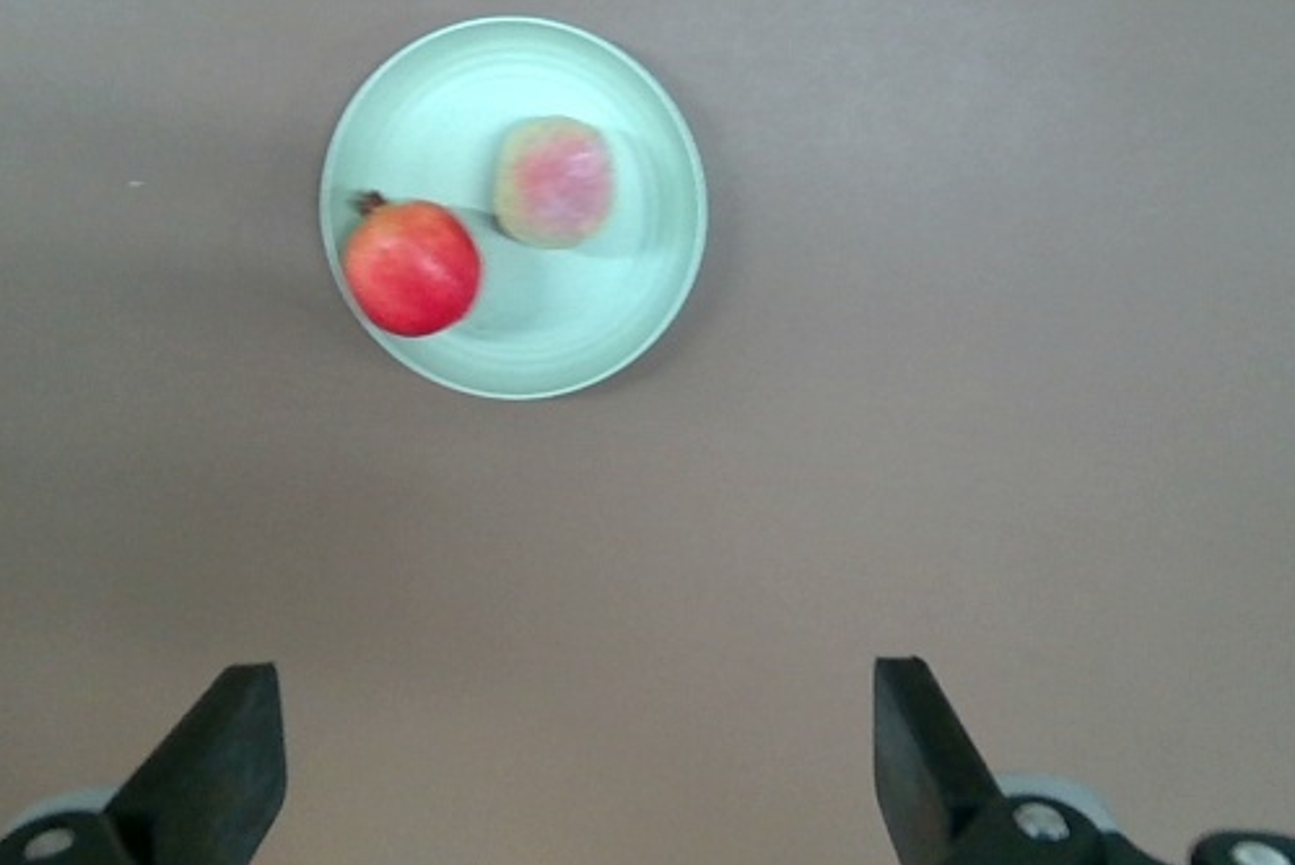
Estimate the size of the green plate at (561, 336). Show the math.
Actual size ~ 23.1 cm
Opposite edges: (320, 207), (707, 207)
Size in the image = 707 - 320 = 387 px
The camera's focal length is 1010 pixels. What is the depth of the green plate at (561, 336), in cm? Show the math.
Distance = focal length * actual size / size in the image = 1010 * 23.1 / 387 = 60.3 cm
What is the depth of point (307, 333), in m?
0.630
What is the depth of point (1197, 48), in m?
0.595
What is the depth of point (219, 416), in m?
0.640
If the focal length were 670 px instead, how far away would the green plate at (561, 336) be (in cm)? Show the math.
Distance = focal length * actual size / size in the image = 670 * 23.1 / 387 = 40.0 cm
